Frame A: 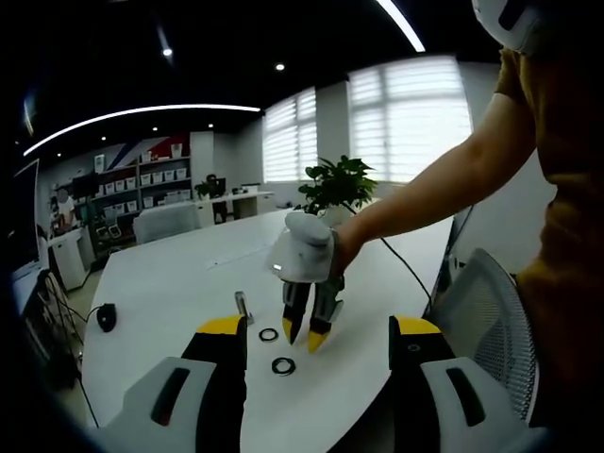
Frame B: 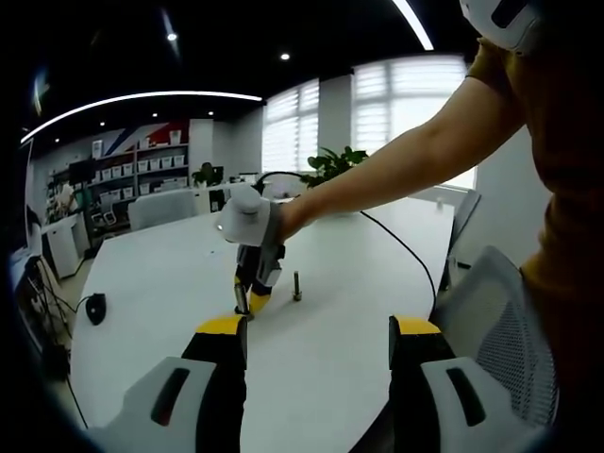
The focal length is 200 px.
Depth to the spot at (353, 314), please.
Around 0.34 m
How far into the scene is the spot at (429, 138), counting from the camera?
Around 0.20 m
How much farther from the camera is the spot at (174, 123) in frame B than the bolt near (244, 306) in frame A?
2.84 m
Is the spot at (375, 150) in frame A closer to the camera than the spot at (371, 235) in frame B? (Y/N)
N
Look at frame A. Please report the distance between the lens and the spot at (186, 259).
Around 0.64 m
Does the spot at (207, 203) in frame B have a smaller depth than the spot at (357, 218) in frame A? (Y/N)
N
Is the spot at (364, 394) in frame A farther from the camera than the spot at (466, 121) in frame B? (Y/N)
Y
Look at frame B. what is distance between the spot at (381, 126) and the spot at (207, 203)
Around 2.48 m
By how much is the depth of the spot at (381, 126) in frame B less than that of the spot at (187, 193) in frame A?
1.47 m
